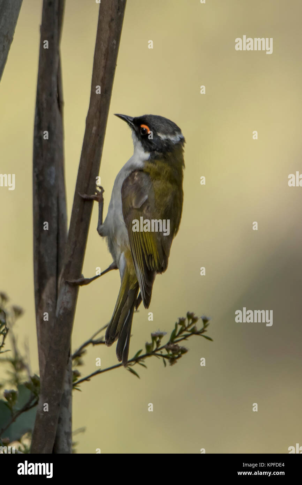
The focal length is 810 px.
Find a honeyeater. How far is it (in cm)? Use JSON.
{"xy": [138, 207], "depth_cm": 48.4}
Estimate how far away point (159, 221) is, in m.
0.493
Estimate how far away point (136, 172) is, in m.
0.498
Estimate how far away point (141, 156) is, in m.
0.511
